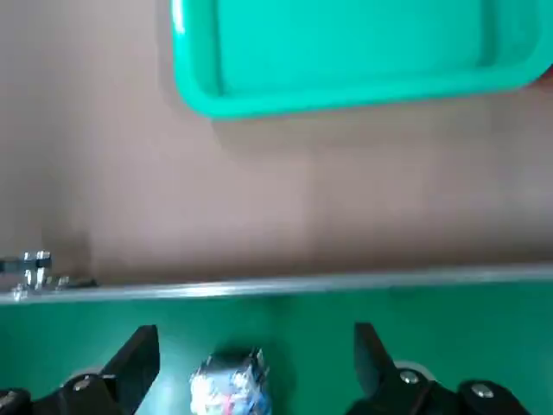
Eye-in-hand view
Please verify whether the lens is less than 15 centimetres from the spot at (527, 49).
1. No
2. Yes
1
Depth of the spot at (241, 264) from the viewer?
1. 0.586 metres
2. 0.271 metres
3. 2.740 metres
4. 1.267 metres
2
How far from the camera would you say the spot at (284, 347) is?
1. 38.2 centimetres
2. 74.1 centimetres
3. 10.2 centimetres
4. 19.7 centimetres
4
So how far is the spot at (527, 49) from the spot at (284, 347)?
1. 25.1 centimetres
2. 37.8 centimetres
1
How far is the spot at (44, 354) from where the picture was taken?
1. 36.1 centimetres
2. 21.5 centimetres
2
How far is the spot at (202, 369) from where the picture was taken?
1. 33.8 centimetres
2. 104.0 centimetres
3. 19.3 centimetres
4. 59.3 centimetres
3
